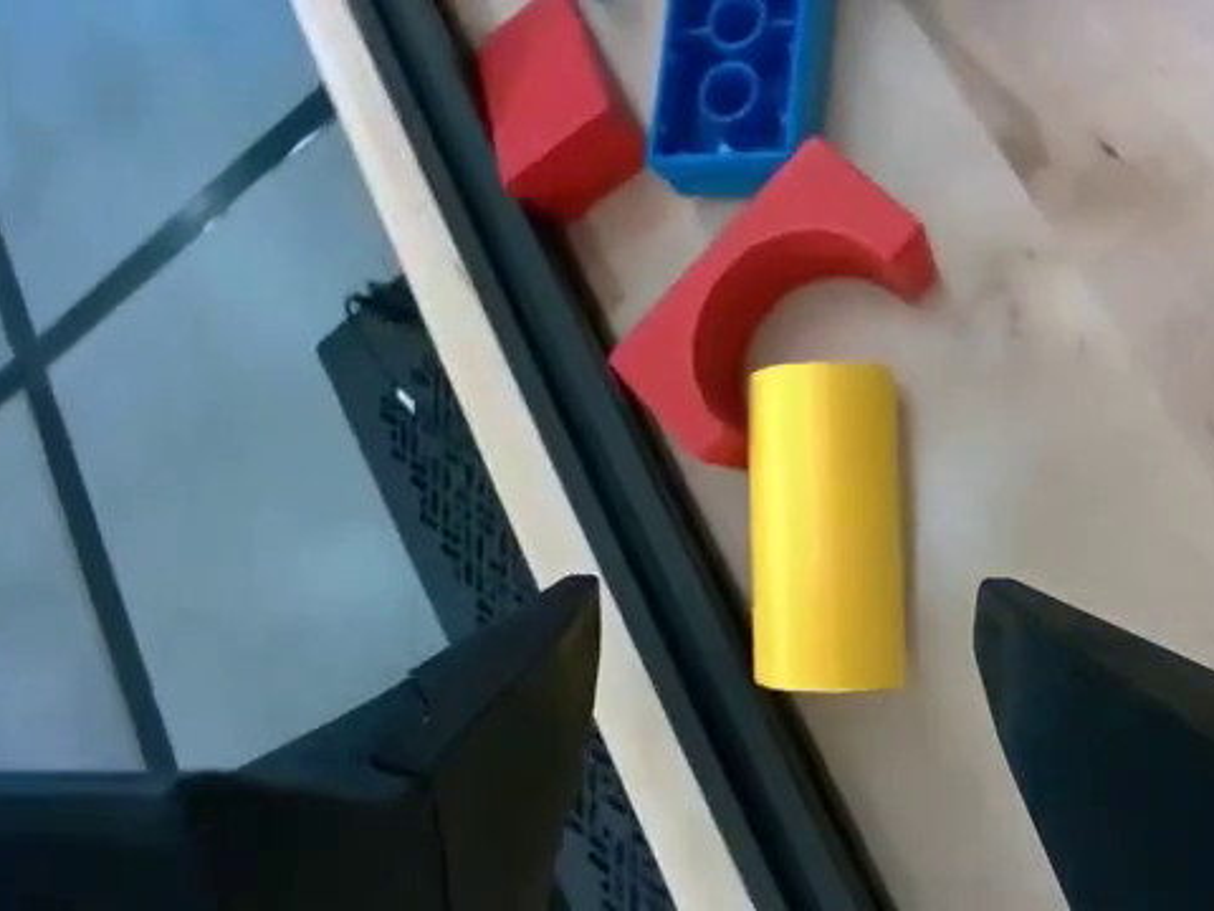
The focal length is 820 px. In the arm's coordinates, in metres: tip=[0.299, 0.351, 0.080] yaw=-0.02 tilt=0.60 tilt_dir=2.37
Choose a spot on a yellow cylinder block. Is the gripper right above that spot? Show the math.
Yellow cylinder block: pixel (823, 527)
Spot straight below the gripper: (877, 578)
Error right in the image ≈ -0.008 m
Error up in the image ≈ 0.010 m
Image right, in the arm's axes = (cos(yaw), sin(yaw)) = (cos(-0.02), sin(-0.02)) = (1.000, -0.020)
Image up, in the arm's axes = (-sin(yaw), cos(yaw)) = (0.020, 1.000)
Move = error right · image right + error up · image up = -0.008 · (1.000, -0.020) + 0.010 · (0.020, 1.000) = (-0.008, 0.010) m
Goal = tip + move = (0.299, 0.351) + (-0.008, 0.010) = (0.291, 0.361) m
Distance to move = √((-0.008)² + 0.010²) = 0.013 m
Lined up (within 0.02 m)? 0.013 < 0.02, so yes
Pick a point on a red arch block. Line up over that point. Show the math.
Red arch block: pixel (780, 274)
Spot straight below the gripper: (877, 578)
Error right in the image ≈ -0.022 m
Error up in the image ≈ 0.062 m
Image right, in the arm's axes = (cos(yaw), sin(yaw)) = (cos(-0.02), sin(-0.02)) = (1.000, -0.020)
Image up, in the arm's axes = (-sin(yaw), cos(yaw)) = (0.020, 1.000)
Move = error right · image right + error up · image up = -0.022 · (1.000, -0.020) + 0.062 · (0.020, 1.000) = (-0.021, 0.062) m
Goal = tip + move = (0.299, 0.351) + (-0.021, 0.062) = (0.278, 0.413) m
Distance to move = √((-0.021)² + 0.062²) = 0.065 m
Lined up to begin with (within 0.02 m)? 0.065 ≥ 0.02, so no
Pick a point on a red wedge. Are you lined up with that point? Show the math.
Red wedge: pixel (555, 102)
Spot straight below the gripper: (877, 578)
Error right in the image ≈ -0.071 m
Error up in the image ≈ 0.105 m
Image right, in the arm's axes = (cos(yaw), sin(yaw)) = (cos(-0.02), sin(-0.02)) = (1.000, -0.020)
Image up, in the arm's axes = (-sin(yaw), cos(yaw)) = (0.020, 1.000)
Move = error right · image right + error up · image up = -0.071 · (1.000, -0.020) + 0.105 · (0.020, 1.000) = (-0.069, 0.106) m
Goal = tip + move = (0.299, 0.351) + (-0.069, 0.106) = (0.230, 0.457) m
Distance to move = √((-0.069)² + 0.106²) = 0.126 m
Lined up (within 0.02 m)? 0.126 ≥ 0.02, so no
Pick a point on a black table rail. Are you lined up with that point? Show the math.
Black table rail: pixel (575, 482)
Spot straight below the gripper: (877, 578)
Error right in the image ≈ -0.065 m
Error up in the image ≈ 0.019 m
Image right, in the arm's axes = (cos(yaw), sin(yaw)) = (cos(-0.02), sin(-0.02)) = (1.000, -0.020)
Image up, in the arm's axes = (-sin(yaw), cos(yaw)) = (0.020, 1.000)
Move = error right · image right + error up · image up = -0.065 · (1.000, -0.020) + 0.019 · (0.020, 1.000) = (-0.065, 0.020) m
Goal = tip + move = (0.299, 0.351) + (-0.065, 0.020) = (0.234, 0.371) m
Distance to move = √((-0.065)² + 0.020²) = 0.068 m
Lined up (within 0.02 m)? 0.068 ≥ 0.02, so no
